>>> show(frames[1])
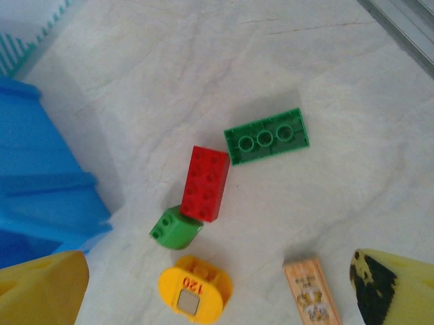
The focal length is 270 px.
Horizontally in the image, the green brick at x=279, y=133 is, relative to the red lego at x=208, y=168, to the right.
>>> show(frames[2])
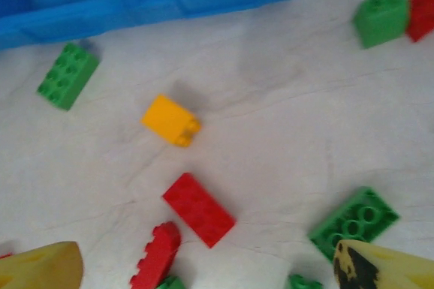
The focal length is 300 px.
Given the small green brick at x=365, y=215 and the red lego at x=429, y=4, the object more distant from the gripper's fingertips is the red lego.
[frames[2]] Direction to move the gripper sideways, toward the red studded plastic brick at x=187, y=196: left.
